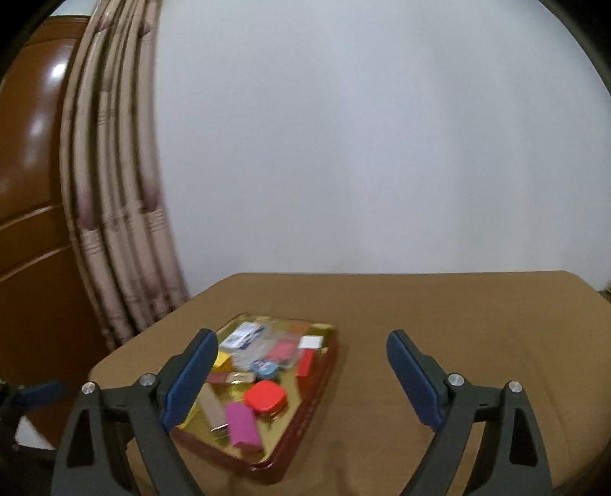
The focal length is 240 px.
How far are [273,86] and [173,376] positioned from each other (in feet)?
2.430

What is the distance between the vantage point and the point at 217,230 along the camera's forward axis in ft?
2.551

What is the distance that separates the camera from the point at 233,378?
27.2cm

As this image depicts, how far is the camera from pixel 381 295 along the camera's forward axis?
505 millimetres

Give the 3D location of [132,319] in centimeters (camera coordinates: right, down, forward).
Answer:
(-62.9, 22.1, 70.4)

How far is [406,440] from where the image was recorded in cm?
16.9

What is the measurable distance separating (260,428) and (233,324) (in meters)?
0.185

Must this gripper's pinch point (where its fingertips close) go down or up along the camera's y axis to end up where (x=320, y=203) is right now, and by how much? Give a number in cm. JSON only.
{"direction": "up", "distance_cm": 19.2}

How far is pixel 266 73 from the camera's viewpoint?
1.790 feet

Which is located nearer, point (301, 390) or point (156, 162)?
point (301, 390)

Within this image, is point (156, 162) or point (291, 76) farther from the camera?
point (156, 162)

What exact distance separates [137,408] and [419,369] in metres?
0.102

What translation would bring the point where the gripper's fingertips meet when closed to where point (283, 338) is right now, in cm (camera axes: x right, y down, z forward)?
(-2.6, 8.3, 21.7)

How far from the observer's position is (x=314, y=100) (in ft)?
1.758

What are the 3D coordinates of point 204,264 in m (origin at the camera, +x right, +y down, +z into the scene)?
(-0.364, 0.014, 0.847)

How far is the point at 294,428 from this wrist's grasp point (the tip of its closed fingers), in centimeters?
12.6

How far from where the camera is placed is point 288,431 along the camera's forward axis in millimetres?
168

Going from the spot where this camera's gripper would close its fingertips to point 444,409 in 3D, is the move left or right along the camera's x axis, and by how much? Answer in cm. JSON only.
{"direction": "right", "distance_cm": 4.8}

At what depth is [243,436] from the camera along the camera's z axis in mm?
182

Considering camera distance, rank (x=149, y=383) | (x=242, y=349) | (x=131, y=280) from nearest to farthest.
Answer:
(x=149, y=383) → (x=242, y=349) → (x=131, y=280)

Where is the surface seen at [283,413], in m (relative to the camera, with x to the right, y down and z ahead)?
(-0.020, 0.180, 0.237)

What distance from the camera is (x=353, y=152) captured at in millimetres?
553

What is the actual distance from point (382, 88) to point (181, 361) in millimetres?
674

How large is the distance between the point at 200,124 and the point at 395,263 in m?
0.777

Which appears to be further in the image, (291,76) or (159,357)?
(291,76)

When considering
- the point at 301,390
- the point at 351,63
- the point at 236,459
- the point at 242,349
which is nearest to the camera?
the point at 236,459

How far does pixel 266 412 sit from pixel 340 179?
0.547 metres
